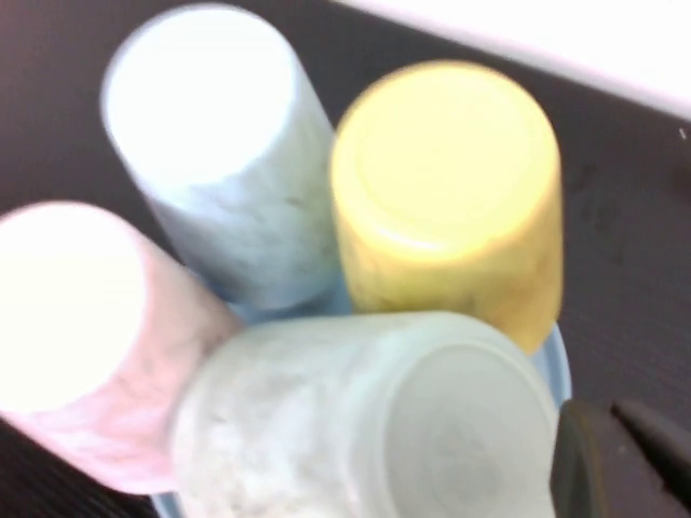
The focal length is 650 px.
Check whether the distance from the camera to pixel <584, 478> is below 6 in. yes
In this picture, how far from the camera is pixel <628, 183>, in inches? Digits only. 13.2
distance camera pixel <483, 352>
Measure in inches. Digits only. 6.3
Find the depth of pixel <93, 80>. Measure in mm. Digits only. 414
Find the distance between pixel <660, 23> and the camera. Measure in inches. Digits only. 12.7
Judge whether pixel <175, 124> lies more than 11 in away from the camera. no
